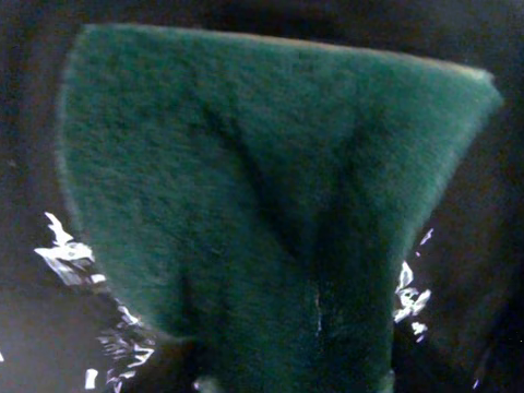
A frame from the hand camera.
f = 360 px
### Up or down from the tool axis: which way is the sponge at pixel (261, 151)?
up

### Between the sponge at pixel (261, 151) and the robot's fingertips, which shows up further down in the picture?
the robot's fingertips

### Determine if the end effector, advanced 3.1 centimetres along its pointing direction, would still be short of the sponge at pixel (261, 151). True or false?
false

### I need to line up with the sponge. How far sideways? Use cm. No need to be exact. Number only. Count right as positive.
-1

